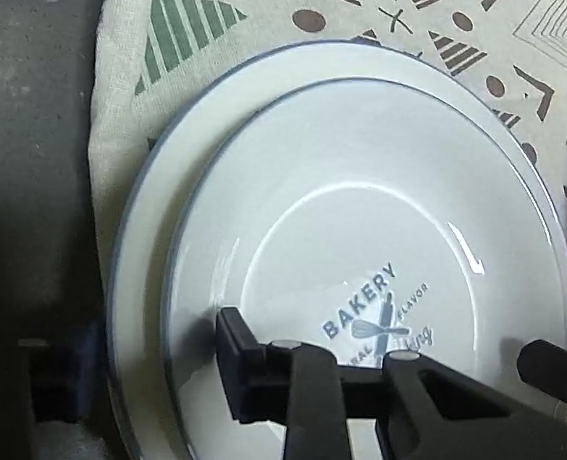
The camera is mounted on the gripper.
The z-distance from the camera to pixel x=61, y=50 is 0.195 m.
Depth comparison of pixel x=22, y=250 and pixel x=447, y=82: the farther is pixel x=447, y=82.
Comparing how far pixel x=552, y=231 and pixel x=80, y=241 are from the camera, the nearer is pixel x=80, y=241.
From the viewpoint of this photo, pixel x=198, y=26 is 0.220 m away.
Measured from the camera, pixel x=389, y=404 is 0.095 m away.
